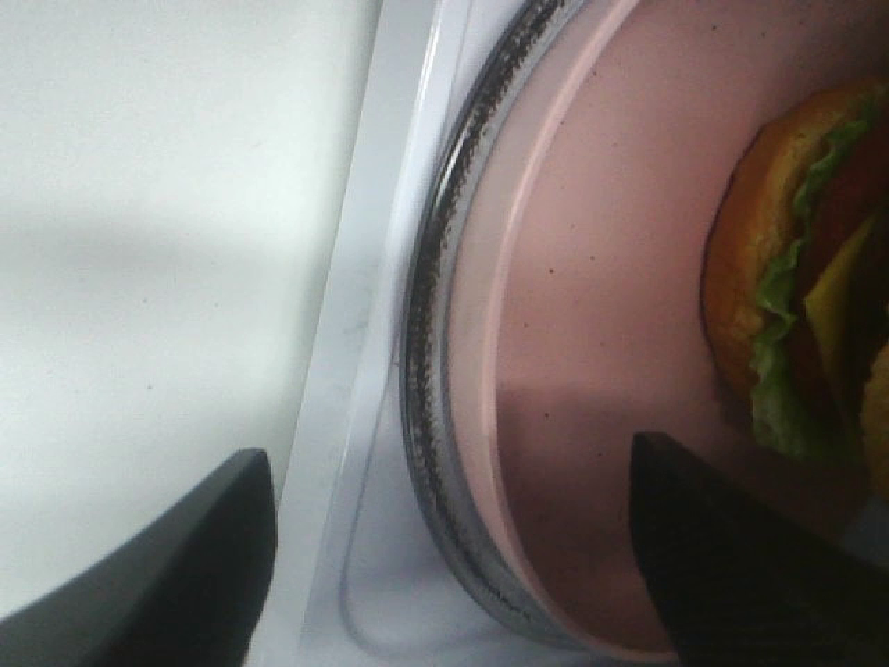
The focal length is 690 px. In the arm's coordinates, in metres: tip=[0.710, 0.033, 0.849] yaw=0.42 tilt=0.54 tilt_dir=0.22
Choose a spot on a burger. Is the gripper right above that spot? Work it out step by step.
Burger: pixel (799, 264)
Going straight down, the gripper lands at: (337, 367)
Gap right in the picture ≈ 0.101 m
Gap up in the picture ≈ 0.018 m
Picture right, in the arm's axes = (cos(yaw), sin(yaw)) = (cos(0.42), sin(0.42)) = (0.913, 0.408)
Picture up, in the arm's axes = (-sin(yaw), cos(yaw)) = (-0.408, 0.913)
Move = gap right × picture right + gap up × picture up = 0.101 × (0.913, 0.408) + 0.018 × (-0.408, 0.913) = (0.085, 0.058) m
New position = tip + move = (0.710, 0.033) + (0.085, 0.058) = (0.795, 0.091) m
Distance to move = √(0.085² + 0.058²) = 0.103 m
Lined up (within 0.02 m)? 0.103 ≥ 0.02, so no
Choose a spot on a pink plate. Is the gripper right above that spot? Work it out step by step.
Pink plate: pixel (596, 278)
Going straight down, the gripper lands at: (337, 367)
Gap right in the picture ≈ 0.067 m
Gap up in the picture ≈ 0.011 m
Picture right, in the arm's axes = (cos(yaw), sin(yaw)) = (cos(0.42), sin(0.42)) = (0.913, 0.408)
Picture up, in the arm's axes = (-sin(yaw), cos(yaw)) = (-0.408, 0.913)
Move = gap right × picture right + gap up × picture up = 0.067 × (0.913, 0.408) + 0.011 × (-0.408, 0.913) = (0.057, 0.037) m
New position = tip + move = (0.710, 0.033) + (0.057, 0.037) = (0.767, 0.070) m
Distance to move = √(0.057² + 0.037²) = 0.068 m
Lined up (within 0.02 m)? 0.068 ≥ 0.02, so no
